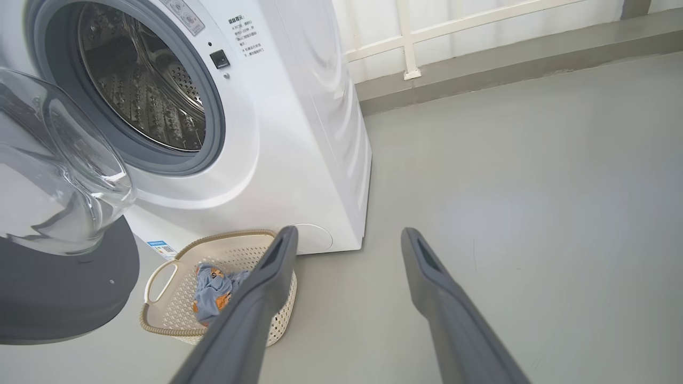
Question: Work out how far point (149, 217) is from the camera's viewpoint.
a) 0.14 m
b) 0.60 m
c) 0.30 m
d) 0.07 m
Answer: b

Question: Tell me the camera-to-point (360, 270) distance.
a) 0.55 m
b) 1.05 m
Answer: a

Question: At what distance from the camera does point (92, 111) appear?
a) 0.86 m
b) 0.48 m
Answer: b

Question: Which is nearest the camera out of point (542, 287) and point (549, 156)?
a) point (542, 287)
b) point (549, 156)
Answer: a

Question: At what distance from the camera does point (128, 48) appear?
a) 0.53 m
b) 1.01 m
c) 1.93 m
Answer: a

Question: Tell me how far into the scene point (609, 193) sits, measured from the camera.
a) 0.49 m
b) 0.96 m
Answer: a

